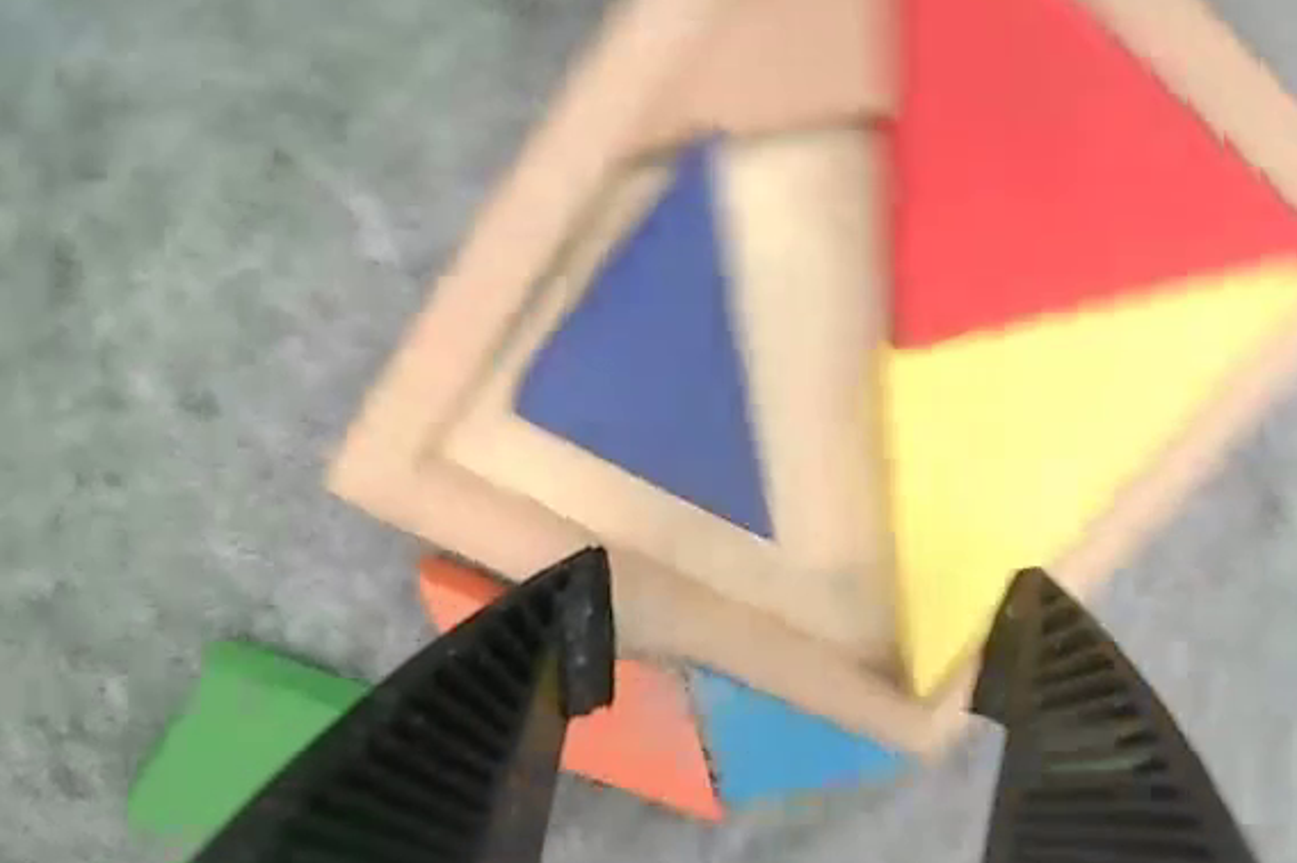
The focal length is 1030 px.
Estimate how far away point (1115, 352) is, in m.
0.162
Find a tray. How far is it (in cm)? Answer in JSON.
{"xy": [414, 446], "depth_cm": 14.7}
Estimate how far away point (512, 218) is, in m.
0.134
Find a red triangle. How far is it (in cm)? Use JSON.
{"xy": [1042, 147], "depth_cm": 14.3}
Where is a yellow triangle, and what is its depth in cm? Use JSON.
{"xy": [1019, 437], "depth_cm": 16.6}
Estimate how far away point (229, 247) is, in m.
0.140
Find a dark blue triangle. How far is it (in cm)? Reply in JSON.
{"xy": [656, 364], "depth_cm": 15.4}
